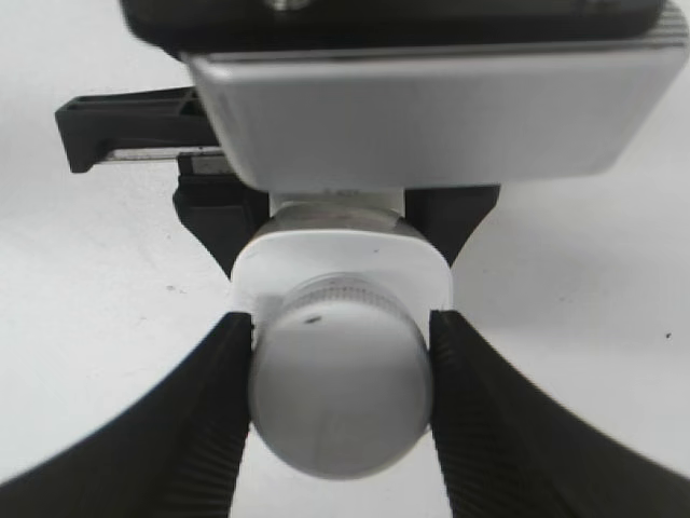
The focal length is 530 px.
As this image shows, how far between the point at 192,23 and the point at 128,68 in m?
0.166

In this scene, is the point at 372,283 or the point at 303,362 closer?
the point at 303,362

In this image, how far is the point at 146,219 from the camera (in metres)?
0.222

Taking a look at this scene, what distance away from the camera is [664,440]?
0.784ft

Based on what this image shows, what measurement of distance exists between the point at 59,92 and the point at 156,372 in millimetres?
123

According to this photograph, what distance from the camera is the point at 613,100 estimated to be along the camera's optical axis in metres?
0.078

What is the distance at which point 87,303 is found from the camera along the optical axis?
22.7 centimetres

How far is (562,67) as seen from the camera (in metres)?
0.073

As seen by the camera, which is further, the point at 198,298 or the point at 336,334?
the point at 198,298

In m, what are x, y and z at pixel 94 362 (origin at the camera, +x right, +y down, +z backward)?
(-0.110, 0.053, -0.231)

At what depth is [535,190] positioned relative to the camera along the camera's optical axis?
8.86 inches

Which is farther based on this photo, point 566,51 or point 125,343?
point 125,343

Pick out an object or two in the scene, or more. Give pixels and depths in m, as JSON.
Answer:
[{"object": "cap", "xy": [336, 372], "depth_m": 0.103}]

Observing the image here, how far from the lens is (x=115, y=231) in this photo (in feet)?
0.730

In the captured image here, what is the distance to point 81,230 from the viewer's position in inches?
8.75

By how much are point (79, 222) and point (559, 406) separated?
204mm

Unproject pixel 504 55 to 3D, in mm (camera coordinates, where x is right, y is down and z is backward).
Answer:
(21, -24, -71)
